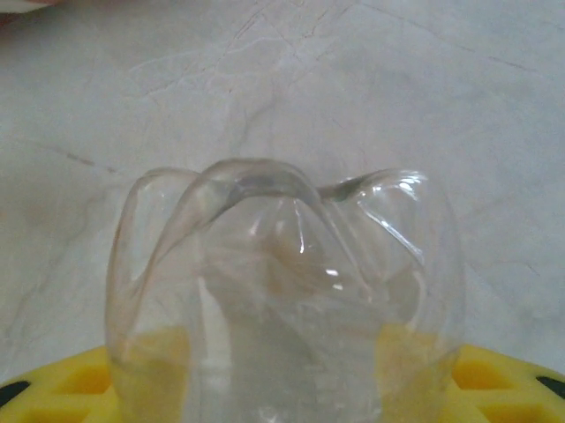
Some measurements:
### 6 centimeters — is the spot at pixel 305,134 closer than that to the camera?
No

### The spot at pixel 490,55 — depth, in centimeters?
10.6

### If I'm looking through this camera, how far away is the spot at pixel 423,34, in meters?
0.107

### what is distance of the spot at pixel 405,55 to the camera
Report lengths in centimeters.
10.8

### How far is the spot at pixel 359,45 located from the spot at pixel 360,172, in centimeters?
4.0

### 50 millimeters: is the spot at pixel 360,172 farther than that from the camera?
Yes

